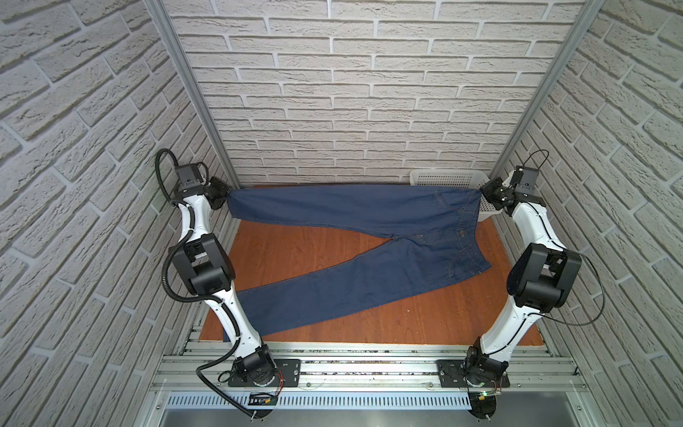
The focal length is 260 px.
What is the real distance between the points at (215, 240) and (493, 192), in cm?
82.7
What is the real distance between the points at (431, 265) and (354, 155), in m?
0.566
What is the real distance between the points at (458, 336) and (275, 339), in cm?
58.9
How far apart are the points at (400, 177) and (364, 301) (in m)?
0.625
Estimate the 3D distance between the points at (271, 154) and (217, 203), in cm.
36.2
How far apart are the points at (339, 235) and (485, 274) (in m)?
0.578
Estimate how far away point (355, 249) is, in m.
1.030
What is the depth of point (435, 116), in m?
1.002
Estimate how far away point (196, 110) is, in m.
0.932
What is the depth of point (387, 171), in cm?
120.7
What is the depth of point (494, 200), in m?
0.851
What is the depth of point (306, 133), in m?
1.056
